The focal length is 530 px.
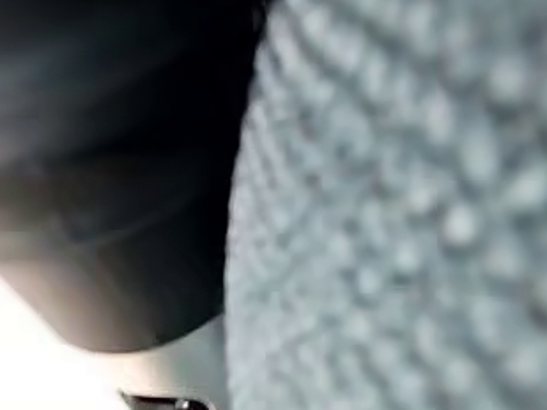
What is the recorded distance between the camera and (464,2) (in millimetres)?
35

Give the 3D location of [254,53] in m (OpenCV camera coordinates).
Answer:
(-0.002, -0.013, 0.047)

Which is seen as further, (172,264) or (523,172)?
(172,264)

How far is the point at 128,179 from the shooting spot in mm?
48

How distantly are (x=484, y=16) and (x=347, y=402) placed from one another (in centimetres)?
2.8

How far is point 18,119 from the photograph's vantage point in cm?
4.4

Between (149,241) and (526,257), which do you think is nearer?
(526,257)

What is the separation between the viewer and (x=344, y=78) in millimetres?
40

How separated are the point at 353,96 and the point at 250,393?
27mm

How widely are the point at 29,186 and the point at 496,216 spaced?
0.039 metres

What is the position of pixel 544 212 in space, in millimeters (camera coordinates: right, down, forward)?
(17, 1, 33)

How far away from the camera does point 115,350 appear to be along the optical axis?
2.66 inches

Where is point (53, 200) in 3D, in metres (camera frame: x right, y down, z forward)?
(-0.020, -0.001, 0.050)

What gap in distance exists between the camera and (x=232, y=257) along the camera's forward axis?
1.94 inches

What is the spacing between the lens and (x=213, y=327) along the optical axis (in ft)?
0.221

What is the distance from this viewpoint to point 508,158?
3.4cm

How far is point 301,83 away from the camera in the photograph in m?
0.053
